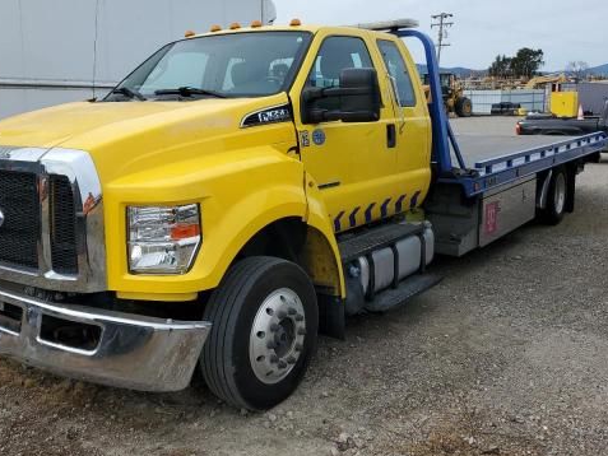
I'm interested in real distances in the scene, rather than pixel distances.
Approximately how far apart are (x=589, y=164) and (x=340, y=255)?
13823mm

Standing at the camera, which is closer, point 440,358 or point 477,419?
point 477,419

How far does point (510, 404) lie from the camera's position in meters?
3.89

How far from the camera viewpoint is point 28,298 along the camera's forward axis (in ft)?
10.7

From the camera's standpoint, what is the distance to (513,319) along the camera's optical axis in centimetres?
535

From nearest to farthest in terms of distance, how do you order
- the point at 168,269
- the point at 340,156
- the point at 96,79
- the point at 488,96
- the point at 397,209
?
the point at 168,269 → the point at 340,156 → the point at 397,209 → the point at 96,79 → the point at 488,96

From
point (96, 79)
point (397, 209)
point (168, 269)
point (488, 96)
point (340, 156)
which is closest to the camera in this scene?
point (168, 269)

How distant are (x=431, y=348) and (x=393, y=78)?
6.87 ft

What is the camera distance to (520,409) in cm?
382

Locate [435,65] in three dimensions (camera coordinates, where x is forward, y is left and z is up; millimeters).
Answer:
(6066, -1178, 1463)

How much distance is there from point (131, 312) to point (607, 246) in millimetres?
6049

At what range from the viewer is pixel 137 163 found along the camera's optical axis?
127 inches

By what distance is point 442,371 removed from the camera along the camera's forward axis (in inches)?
170

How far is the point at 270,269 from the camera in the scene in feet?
11.7

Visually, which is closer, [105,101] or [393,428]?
[393,428]

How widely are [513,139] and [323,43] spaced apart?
19.0ft

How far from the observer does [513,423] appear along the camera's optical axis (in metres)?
3.66

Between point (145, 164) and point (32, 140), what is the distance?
60 centimetres

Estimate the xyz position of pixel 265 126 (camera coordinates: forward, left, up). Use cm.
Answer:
(390, 22, 59)

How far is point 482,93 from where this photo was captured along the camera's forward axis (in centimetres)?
4923

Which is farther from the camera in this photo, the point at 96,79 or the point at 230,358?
the point at 96,79

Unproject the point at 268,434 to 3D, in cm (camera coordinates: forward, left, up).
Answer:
(355, 19, -108)

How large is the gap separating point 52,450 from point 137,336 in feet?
2.83
